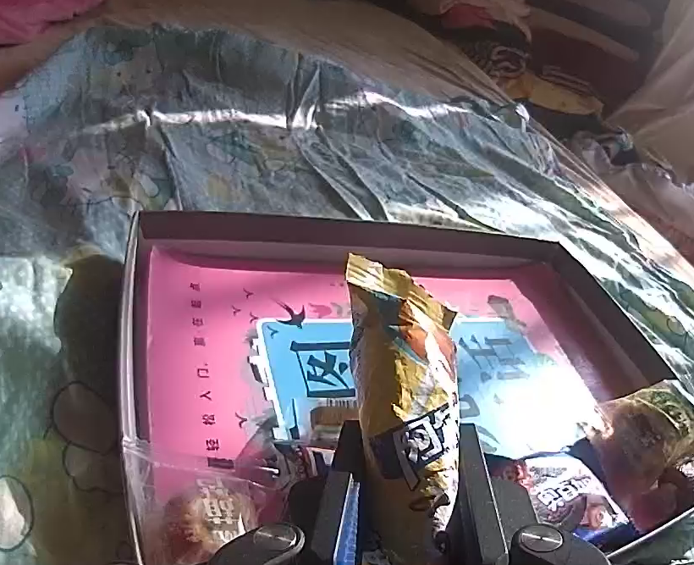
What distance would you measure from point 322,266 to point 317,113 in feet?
0.906

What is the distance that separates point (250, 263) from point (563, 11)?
177.0 cm

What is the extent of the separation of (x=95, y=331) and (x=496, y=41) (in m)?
1.618

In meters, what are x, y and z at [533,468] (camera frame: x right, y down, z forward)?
(0.078, 0.079, 0.202)

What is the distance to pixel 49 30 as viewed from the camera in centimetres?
62.3

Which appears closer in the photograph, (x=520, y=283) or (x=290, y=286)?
(x=290, y=286)

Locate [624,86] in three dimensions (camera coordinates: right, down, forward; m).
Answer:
(0.997, -0.739, 1.638)

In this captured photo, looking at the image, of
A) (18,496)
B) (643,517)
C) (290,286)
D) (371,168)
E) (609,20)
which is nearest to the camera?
(18,496)

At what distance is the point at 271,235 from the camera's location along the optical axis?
302 mm

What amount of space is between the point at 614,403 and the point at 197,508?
0.227m

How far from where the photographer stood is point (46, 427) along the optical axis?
182 millimetres

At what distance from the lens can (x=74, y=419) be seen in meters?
0.188

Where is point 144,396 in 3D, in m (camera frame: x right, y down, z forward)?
(-0.087, 0.047, 0.208)

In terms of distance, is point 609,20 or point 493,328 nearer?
point 493,328

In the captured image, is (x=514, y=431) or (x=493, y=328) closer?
(x=514, y=431)

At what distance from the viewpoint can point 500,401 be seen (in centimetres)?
26.6

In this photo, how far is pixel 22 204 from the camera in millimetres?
289

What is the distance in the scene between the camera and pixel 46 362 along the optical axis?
0.655ft

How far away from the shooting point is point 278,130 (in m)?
0.469

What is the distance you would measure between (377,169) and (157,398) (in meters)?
0.335

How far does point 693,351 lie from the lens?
1.162 ft

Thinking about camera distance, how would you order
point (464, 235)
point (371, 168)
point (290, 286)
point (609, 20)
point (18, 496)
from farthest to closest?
point (609, 20) → point (371, 168) → point (464, 235) → point (290, 286) → point (18, 496)

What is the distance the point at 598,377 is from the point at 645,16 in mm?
1948
